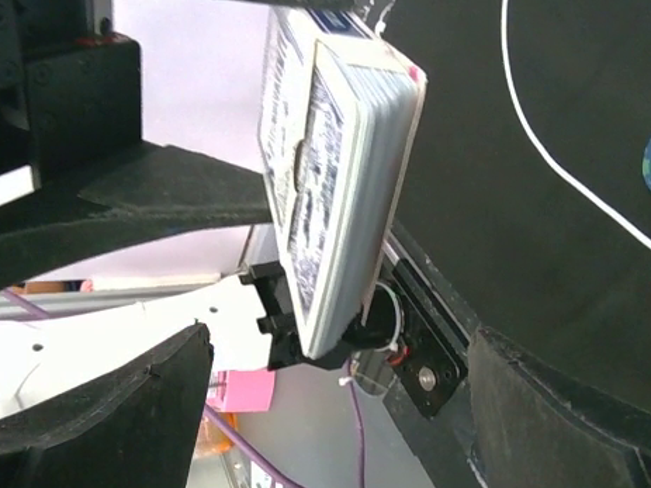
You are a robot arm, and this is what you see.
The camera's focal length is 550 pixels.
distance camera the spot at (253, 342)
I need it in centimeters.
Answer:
approximately 41.7 centimeters
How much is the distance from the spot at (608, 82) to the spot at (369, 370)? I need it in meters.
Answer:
approximately 0.342 meters
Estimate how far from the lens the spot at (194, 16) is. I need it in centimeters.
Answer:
approximately 57.4 centimeters
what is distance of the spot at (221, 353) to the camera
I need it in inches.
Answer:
approximately 16.3 inches
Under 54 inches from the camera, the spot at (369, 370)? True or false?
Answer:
true
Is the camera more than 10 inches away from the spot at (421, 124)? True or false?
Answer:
true
